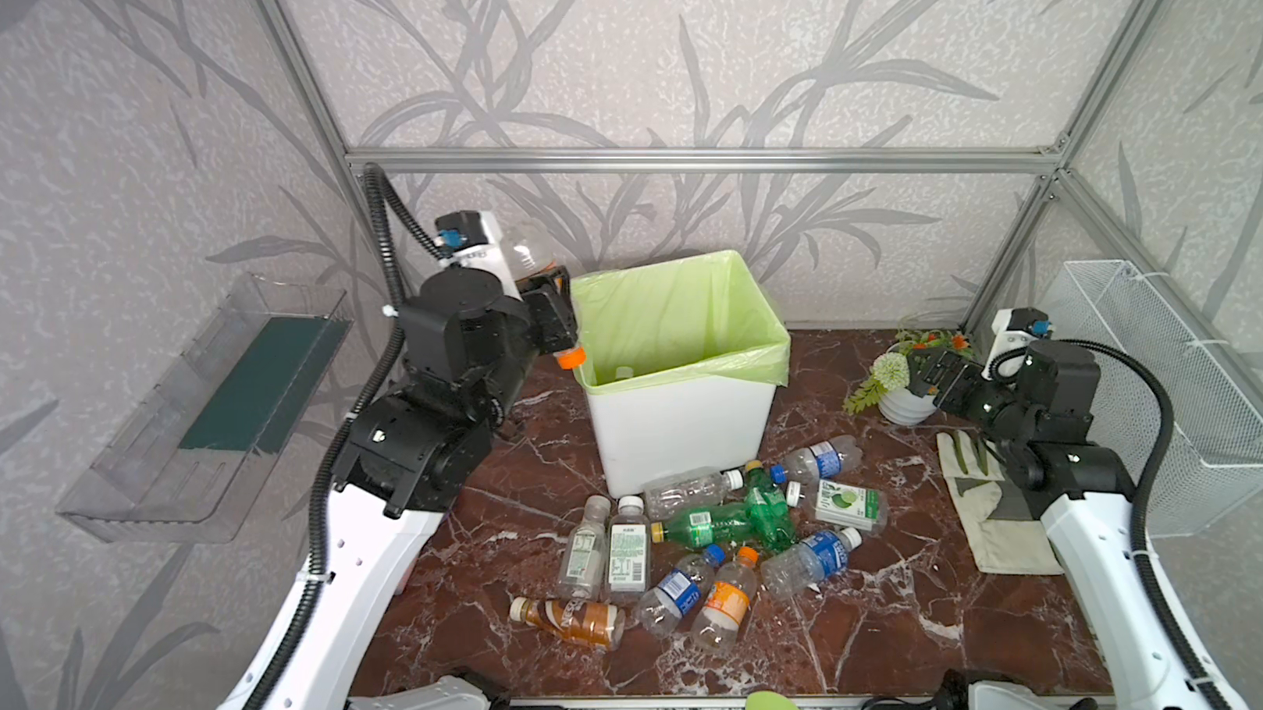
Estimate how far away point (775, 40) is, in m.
0.856
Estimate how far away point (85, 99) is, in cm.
56.0
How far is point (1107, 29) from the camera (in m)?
0.838
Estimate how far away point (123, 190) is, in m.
0.596
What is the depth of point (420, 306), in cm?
39.2
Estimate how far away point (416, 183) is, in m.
1.019
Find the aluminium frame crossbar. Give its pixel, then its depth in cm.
(1001, 160), 97.6 cm
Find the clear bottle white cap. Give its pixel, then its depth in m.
(676, 492), 0.933 m
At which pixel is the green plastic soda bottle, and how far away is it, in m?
(699, 526), 0.889 m
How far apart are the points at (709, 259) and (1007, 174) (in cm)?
57.5
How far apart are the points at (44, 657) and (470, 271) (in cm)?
55.0
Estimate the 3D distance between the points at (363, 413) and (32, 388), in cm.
36.4
